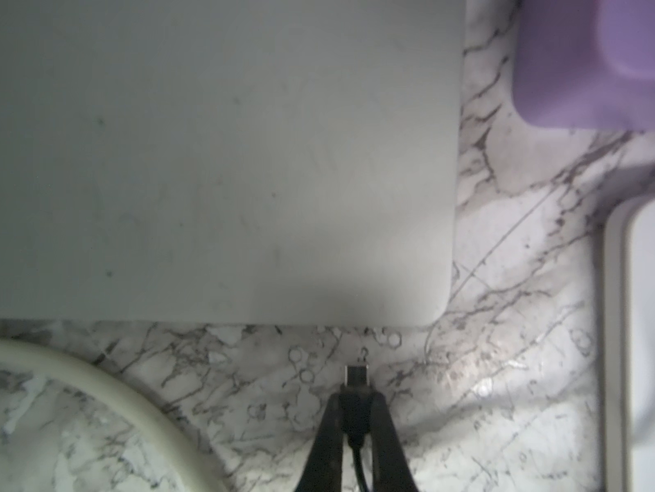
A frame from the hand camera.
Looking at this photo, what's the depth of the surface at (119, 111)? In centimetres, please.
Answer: 7.7 cm
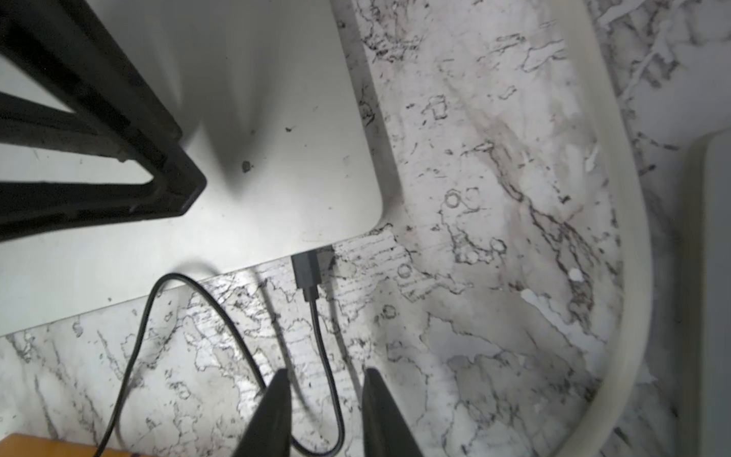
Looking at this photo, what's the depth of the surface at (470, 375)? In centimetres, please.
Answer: 13.7 cm
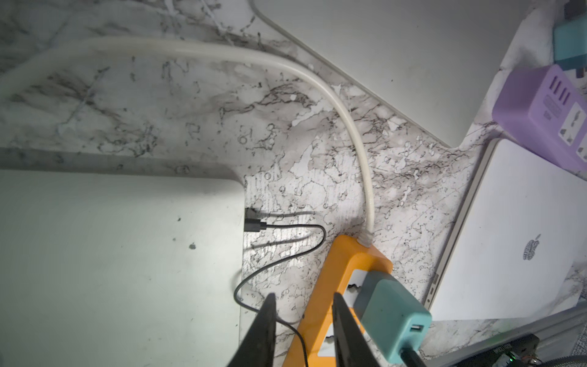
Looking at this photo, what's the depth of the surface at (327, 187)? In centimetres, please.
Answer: 17.6 cm
